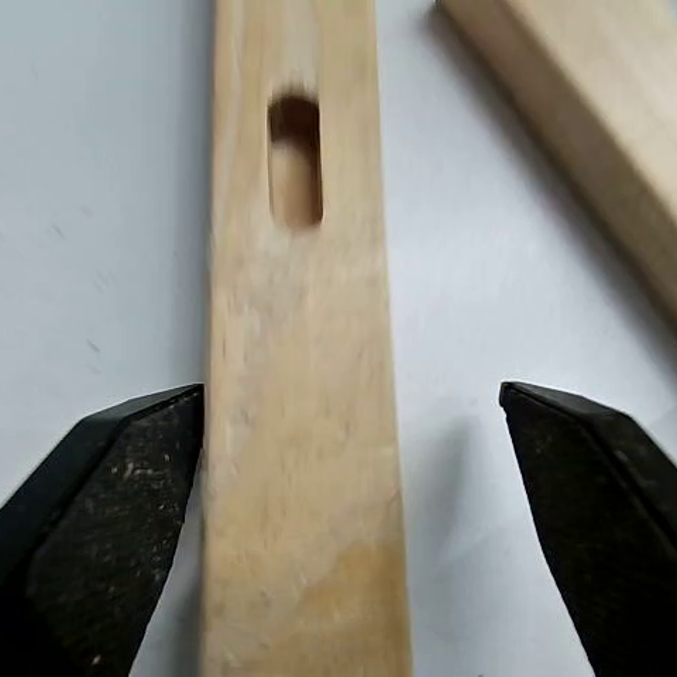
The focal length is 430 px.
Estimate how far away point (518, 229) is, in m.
0.121
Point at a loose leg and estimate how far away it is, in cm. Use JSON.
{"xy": [296, 318], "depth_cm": 8.6}
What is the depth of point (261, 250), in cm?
8.9
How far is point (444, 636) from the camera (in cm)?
9.7
